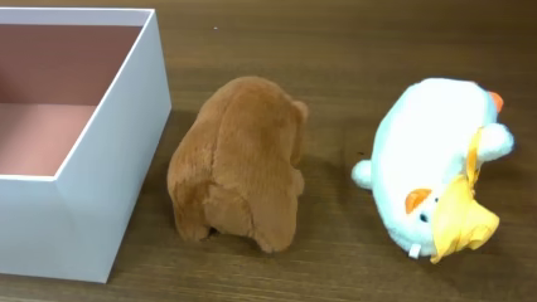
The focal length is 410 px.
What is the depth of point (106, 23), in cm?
32.4
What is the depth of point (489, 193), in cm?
29.9
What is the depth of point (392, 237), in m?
0.262
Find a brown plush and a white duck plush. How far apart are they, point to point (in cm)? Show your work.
Brown plush: pixel (240, 166), depth ≈ 22.6 cm
White duck plush: pixel (429, 171), depth ≈ 24.3 cm
Difference across the image ≈ 11.3 cm
Depth difference = 24.3 - 22.6 = 1.7 cm
Straight-line distance = √(difference across the image² + depth difference²) = √(11.3² + 1.7²) = 11.4 cm
